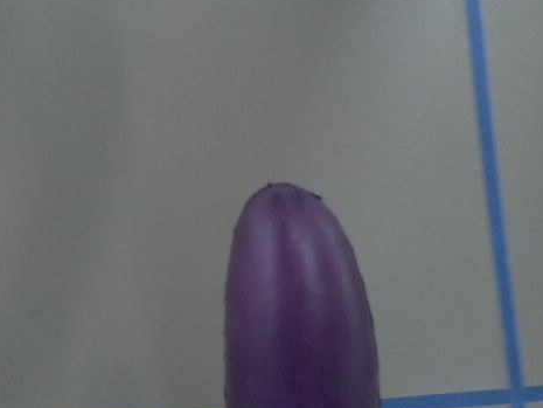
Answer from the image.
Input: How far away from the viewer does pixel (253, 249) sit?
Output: The camera is 14.5 cm from pixel (253, 249).
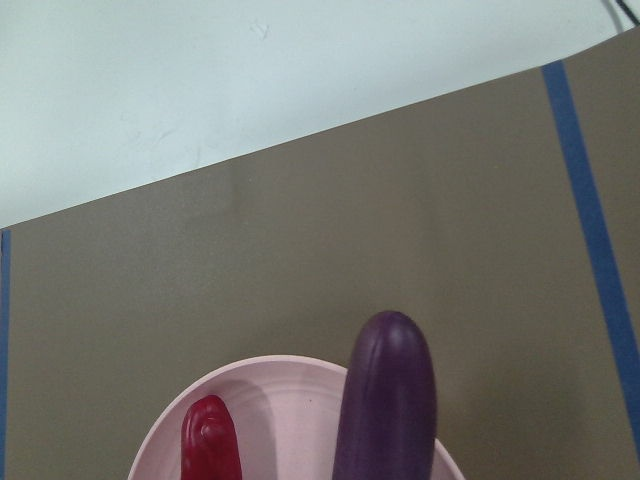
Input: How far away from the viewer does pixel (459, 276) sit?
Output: The camera is 24.2 cm from pixel (459, 276).
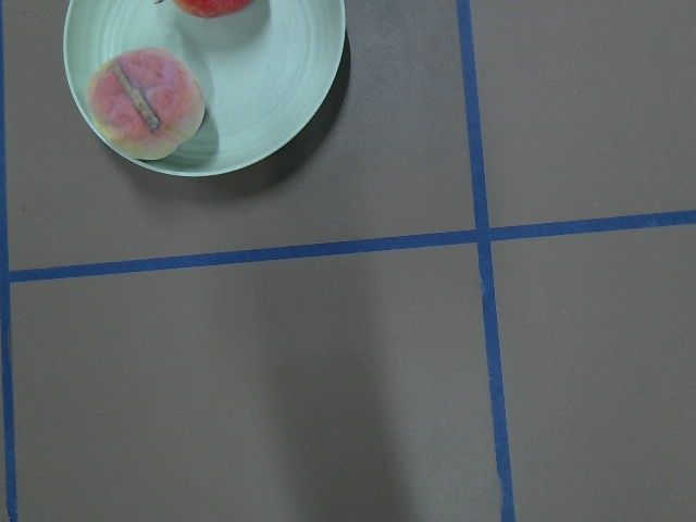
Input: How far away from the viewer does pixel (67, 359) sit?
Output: The camera is 42.4 cm from pixel (67, 359).
